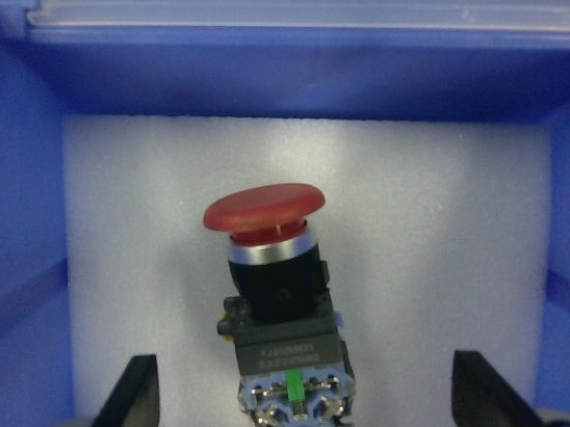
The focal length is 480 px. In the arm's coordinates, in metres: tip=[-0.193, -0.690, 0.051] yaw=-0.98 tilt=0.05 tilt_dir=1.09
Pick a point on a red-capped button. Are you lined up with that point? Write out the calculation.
Red-capped button: pixel (261, 215)
Going straight down, the gripper lands at: (302, 364)
Error right in the picture: about -0.012 m
Error up in the picture: about 0.052 m
Picture right, in the arm's axes = (cos(yaw), sin(yaw)) = (cos(-0.98), sin(-0.98)) = (0.557, -0.830)
Picture up, in the arm's axes = (-sin(yaw), cos(yaw)) = (0.830, 0.557)
Move = error right * picture right + error up * picture up = -0.012 * (0.557, -0.830) + 0.052 * (0.830, 0.557) = (0.036, 0.039) m
Goal = tip + move = (-0.193, -0.690) + (0.036, 0.039) = (-0.157, -0.651) m
Length of the move = sqrt(0.036^2 + 0.039^2) = 0.053 m
Lined up (within 0.02 m)? 0.053 >= 0.02, so no
